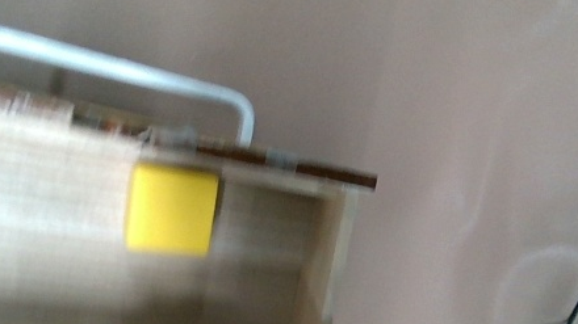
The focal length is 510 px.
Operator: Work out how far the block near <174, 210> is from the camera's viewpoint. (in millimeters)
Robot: ~314 mm
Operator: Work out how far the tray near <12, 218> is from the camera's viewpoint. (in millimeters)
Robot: ~318 mm
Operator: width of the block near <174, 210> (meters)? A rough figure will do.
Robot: ~0.05 m
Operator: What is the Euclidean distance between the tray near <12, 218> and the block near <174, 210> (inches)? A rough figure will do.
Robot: ~4 in
